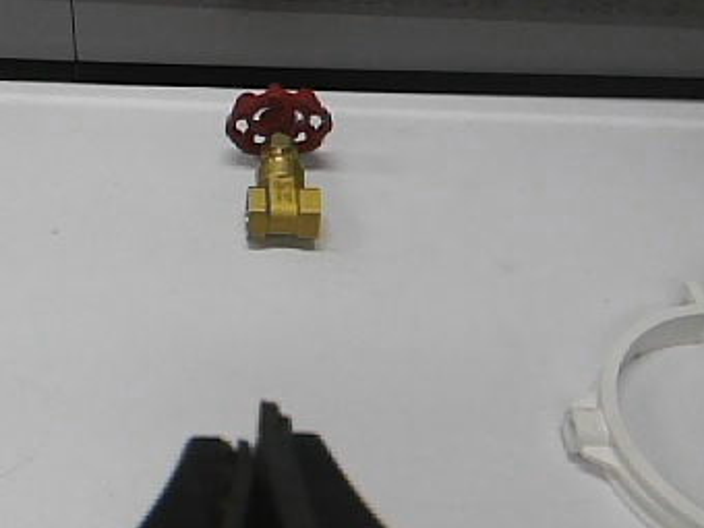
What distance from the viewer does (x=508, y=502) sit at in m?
0.397

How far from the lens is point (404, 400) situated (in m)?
0.424

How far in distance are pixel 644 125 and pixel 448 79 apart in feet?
0.356

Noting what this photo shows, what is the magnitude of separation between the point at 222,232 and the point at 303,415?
0.359 ft

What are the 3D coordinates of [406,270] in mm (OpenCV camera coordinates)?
(25, 3, 477)

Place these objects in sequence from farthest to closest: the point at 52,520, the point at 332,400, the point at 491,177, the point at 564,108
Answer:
the point at 564,108
the point at 491,177
the point at 332,400
the point at 52,520

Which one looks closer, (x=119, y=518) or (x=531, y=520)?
(x=119, y=518)

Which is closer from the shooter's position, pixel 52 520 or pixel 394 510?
pixel 52 520

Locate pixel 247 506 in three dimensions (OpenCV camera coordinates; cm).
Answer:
(-1.1, 2.5, 10.5)

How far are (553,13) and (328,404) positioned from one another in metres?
0.251

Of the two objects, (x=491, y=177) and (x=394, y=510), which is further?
(x=491, y=177)

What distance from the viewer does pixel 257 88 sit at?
1.856 ft

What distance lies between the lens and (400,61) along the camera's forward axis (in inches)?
22.38

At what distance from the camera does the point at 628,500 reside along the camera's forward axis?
0.402m

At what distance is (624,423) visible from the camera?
43.1 centimetres

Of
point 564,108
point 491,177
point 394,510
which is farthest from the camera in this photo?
point 564,108

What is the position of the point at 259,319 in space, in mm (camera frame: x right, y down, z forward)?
(-41, 25, 445)

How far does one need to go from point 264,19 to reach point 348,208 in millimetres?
117

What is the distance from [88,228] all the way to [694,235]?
29.4cm

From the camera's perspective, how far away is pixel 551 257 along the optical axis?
494 millimetres

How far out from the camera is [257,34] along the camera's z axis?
54.5 cm

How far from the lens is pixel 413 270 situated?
1.567 ft

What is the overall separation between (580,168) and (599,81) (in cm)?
7.5
